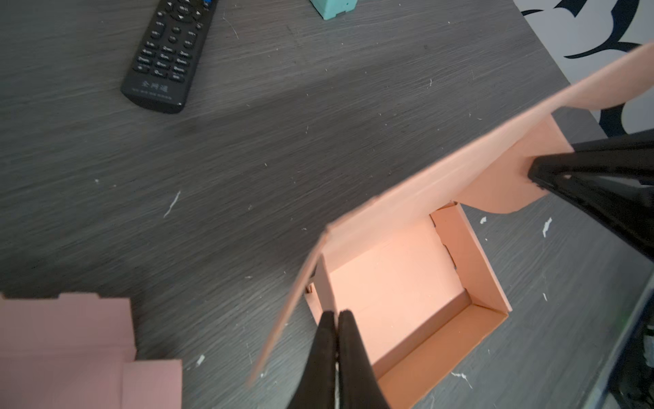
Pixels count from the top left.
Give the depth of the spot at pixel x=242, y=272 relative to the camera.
19.4 cm
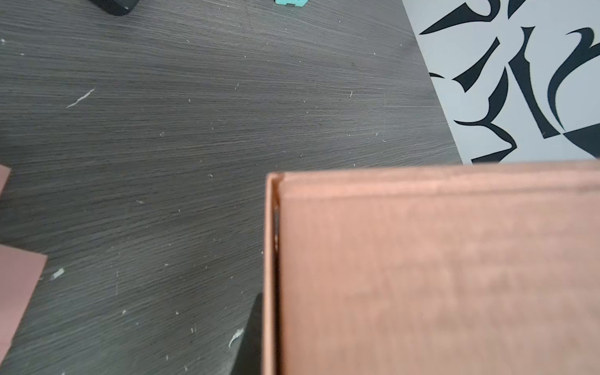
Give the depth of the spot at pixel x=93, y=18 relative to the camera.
19.9 cm
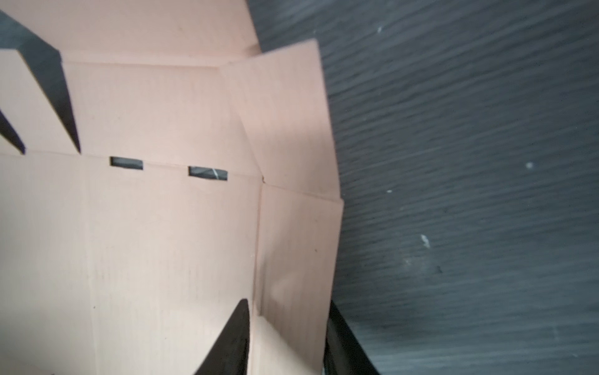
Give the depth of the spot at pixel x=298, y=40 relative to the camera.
8.0 cm
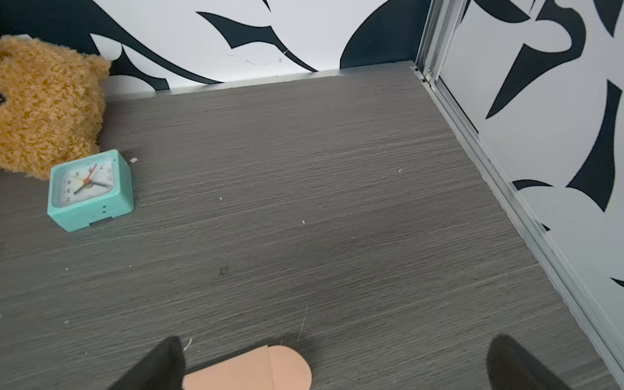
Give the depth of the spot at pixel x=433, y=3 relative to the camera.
44.7 cm
